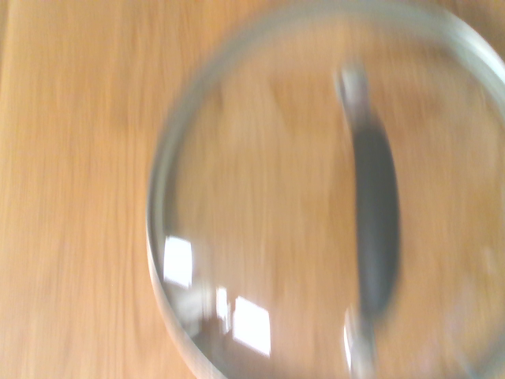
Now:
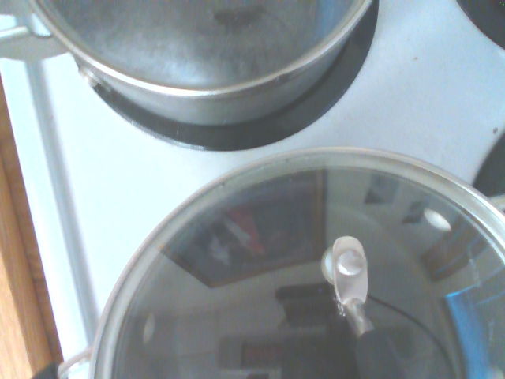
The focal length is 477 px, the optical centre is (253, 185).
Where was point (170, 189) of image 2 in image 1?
out of view
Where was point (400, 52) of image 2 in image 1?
out of view
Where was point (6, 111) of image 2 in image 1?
out of view
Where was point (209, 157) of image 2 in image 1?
out of view
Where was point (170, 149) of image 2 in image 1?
out of view
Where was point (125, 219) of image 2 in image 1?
out of view
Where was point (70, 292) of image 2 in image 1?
out of view
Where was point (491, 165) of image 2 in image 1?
out of view
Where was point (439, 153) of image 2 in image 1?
out of view
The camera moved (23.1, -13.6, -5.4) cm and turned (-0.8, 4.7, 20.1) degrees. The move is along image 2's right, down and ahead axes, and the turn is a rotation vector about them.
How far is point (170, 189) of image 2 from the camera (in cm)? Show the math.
Match in image 1: out of view, so can't triangulate
Estimated depth ≈ 28.2 cm
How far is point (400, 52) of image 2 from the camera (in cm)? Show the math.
Match in image 1: out of view, so can't triangulate
Estimated depth ≈ 28.8 cm
